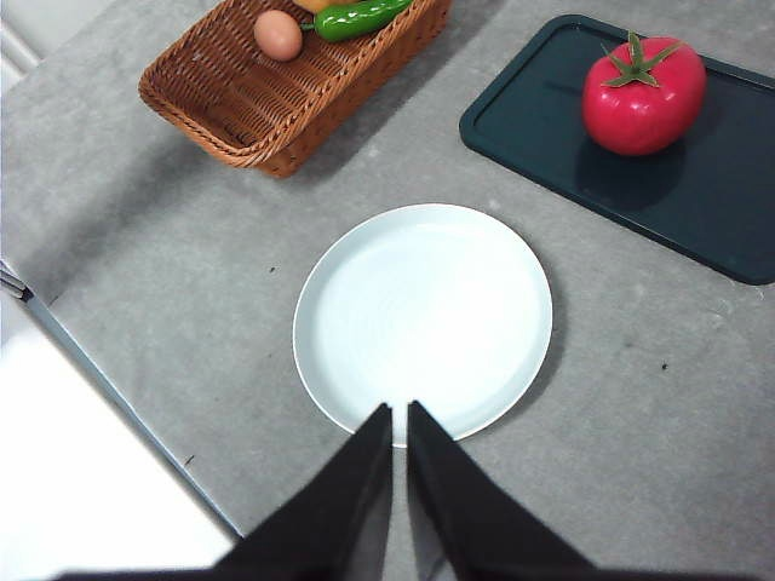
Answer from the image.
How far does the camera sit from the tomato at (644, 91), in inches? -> 14.3 in
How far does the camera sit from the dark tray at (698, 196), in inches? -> 15.2 in
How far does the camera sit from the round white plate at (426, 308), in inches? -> 15.7 in
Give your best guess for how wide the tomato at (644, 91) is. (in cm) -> 7.5 cm
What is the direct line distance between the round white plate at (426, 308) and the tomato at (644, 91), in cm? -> 20.6 cm
